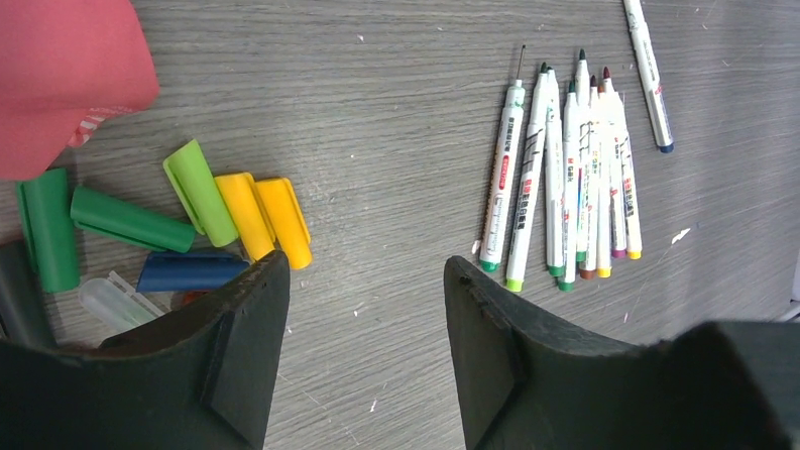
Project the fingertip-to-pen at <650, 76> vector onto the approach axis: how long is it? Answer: Roughly 0.176 metres
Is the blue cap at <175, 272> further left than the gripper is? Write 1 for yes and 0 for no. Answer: 1
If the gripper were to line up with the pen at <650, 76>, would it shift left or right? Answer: Right
